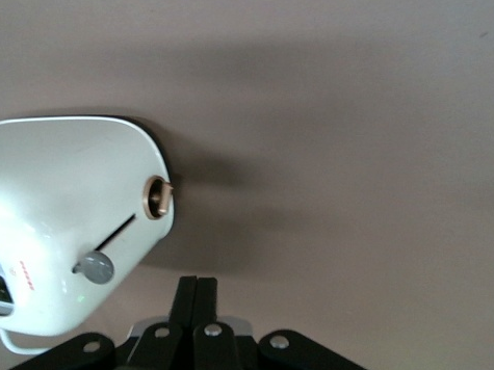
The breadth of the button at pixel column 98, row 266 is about 2.5 cm.
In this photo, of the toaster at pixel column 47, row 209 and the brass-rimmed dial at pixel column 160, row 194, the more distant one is the brass-rimmed dial.
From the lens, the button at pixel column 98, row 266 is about 26.1 cm away.
